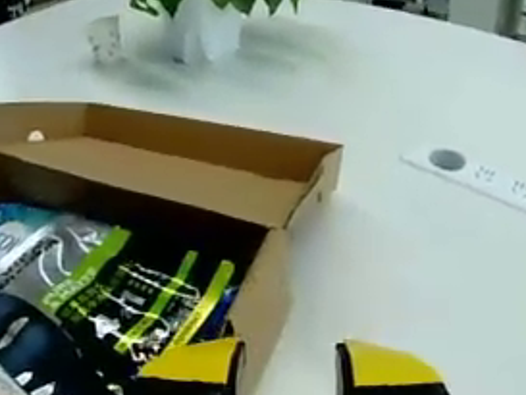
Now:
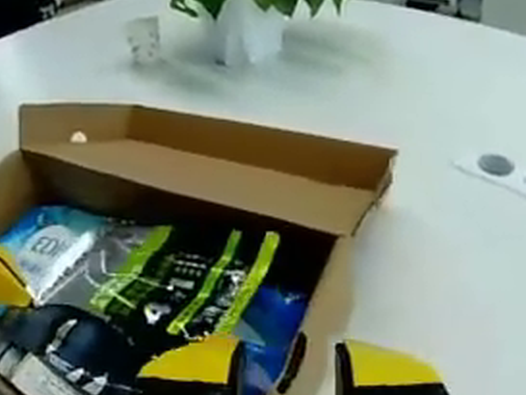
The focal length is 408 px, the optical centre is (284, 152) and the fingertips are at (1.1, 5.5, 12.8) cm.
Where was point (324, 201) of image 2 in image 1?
[263, 195]
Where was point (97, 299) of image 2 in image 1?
[50, 300]
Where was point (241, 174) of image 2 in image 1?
[190, 170]
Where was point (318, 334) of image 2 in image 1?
[251, 324]
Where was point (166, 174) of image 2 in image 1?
[117, 170]
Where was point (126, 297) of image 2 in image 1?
[78, 303]
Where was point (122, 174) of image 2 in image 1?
[75, 171]
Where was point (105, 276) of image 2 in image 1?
[60, 275]
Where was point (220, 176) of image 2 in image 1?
[169, 172]
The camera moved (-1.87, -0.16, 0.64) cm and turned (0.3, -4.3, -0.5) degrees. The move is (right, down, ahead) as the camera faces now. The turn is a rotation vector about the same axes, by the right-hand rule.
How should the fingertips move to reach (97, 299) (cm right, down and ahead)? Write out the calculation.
Same point in image 1: (50, 300)
Lens distortion: too large to triangulate
Depth ≈ 19.7 cm
Right of the camera ≈ -10.3 cm
Down from the camera ≈ 8.1 cm
Offset = (right, down, depth) - fingertips = (-10.3, 8.1, 19.7) - (1.1, 5.5, 12.8) = (-11.4, 2.6, 6.9) cm
Between the fingers? no
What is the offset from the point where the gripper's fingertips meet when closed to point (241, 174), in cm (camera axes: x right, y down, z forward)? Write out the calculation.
Same point in image 1: (190, 170)
Lens distortion: too large to triangulate
Depth ≈ 33.9 cm
Right of the camera = (x - centre x) * depth / focal length = (241 - 284) * 33.9 / 408 = -3.6 cm
Down from the camera = (y - centre y) * depth / focal length = (174 - 152) * 33.9 / 408 = 1.8 cm
Offset = (right, down, depth) - fingertips = (-3.6, 1.8, 33.9) - (1.1, 5.5, 12.8) = (-4.7, -3.7, 21.1) cm
Between the fingers? no
